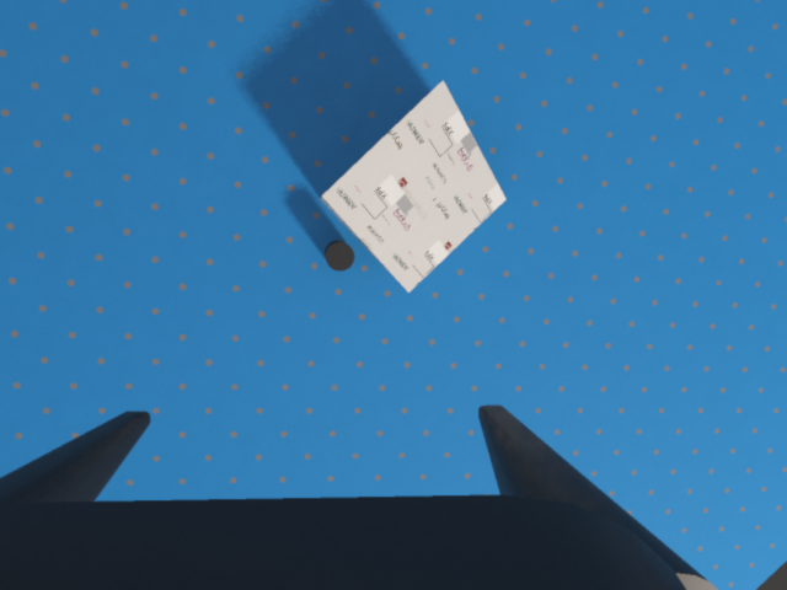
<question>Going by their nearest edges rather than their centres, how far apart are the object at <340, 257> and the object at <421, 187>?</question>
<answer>0.7 centimeters</answer>
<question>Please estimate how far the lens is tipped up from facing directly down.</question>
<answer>12°</answer>
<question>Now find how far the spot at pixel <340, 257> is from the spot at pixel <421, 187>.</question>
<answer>6.1 centimeters</answer>
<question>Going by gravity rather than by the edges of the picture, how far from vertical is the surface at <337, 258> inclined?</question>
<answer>90°</answer>
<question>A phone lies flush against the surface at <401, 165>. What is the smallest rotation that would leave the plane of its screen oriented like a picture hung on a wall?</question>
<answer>57°</answer>
